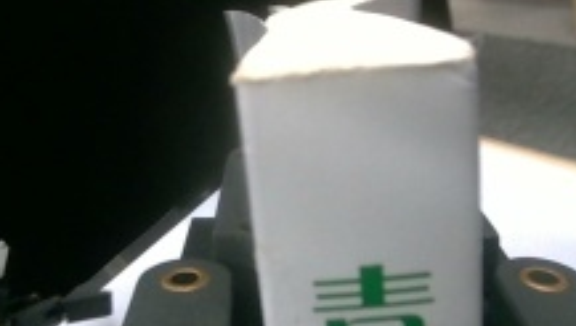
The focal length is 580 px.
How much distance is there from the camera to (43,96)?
1.245 m

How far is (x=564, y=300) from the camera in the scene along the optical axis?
0.070m

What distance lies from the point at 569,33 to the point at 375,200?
6.242 feet

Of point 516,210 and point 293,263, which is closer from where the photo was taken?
point 293,263

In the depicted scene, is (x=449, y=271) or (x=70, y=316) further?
(x=70, y=316)

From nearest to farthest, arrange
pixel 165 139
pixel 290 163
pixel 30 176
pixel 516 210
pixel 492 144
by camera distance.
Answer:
pixel 290 163, pixel 516 210, pixel 492 144, pixel 30 176, pixel 165 139

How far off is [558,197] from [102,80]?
1092 mm

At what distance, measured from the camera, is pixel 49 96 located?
4.104 ft

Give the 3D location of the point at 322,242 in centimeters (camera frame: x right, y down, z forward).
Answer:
(0.4, 0.9, 6.3)

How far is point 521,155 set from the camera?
528 mm

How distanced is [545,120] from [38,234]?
1.274 m

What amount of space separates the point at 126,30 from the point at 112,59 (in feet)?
0.246

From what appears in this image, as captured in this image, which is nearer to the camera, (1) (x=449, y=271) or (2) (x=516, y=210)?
(1) (x=449, y=271)

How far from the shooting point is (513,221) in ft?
1.561

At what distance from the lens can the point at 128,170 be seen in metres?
1.444

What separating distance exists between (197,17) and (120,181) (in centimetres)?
45.7

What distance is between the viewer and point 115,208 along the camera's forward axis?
145.0 cm

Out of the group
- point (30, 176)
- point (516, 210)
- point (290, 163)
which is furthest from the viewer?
point (30, 176)

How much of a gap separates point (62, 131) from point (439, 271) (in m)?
1.341

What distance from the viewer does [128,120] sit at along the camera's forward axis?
1.401 metres

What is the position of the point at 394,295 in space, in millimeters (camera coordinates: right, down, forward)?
(12, 15, 65)

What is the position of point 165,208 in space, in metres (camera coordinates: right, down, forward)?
(-0.332, 0.121, 1.563)

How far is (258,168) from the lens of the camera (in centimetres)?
6.1
